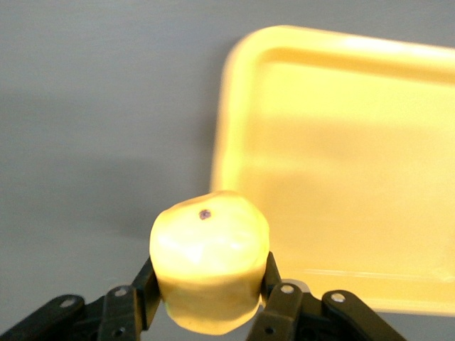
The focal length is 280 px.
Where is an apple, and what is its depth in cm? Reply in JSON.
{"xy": [209, 241], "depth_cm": 12.5}
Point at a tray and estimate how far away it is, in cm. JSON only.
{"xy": [335, 131], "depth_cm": 25.4}
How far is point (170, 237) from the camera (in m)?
0.128
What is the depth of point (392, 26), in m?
0.223
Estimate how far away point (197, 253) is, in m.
0.124
